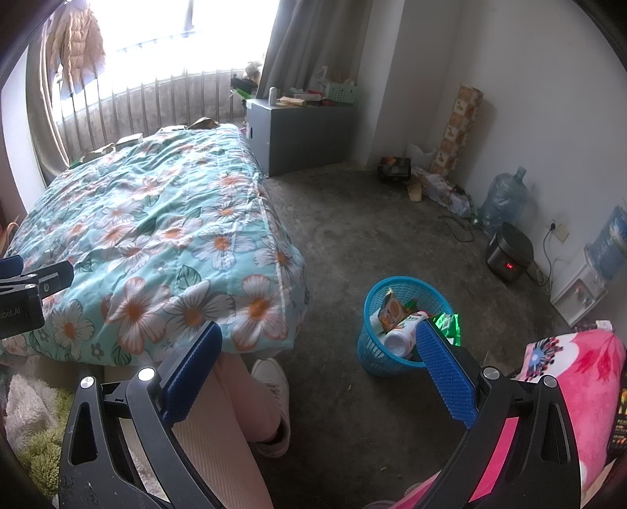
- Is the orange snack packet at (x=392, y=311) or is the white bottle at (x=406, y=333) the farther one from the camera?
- the orange snack packet
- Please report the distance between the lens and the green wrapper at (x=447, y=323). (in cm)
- 53.0 cm
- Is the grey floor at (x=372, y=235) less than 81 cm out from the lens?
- no
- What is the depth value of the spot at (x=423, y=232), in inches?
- 44.6 in
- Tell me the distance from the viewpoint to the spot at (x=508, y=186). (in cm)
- 103.7 cm
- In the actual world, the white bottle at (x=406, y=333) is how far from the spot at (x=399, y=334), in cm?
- 1.6 cm
